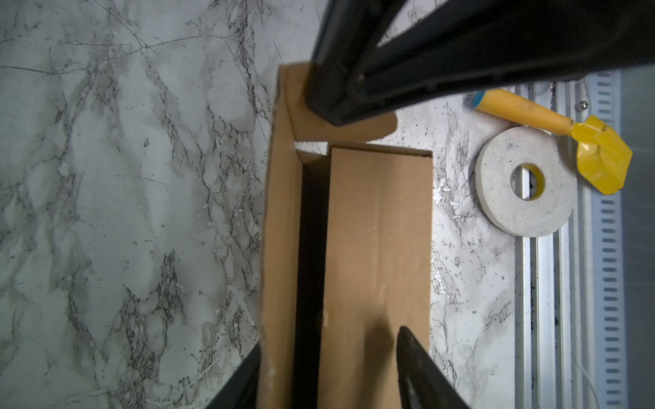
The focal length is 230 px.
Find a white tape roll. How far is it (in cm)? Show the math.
Position in the image: (524, 145)
Endpoints: (497, 135), (552, 232)
Size in the image = √((552 − 497)² + (232 − 135)²) = 112 px
Physical size ≈ 12.0 cm
Depth = focal length × physical size / size in the image = 230 × 12.0 / 112 = 24.6 cm
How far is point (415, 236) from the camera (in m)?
0.097
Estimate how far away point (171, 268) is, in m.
0.239
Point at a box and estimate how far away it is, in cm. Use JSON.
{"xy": [349, 210], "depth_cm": 9.4}
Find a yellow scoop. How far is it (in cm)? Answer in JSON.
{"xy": [603, 151], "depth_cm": 25.2}
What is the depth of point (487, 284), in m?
0.263
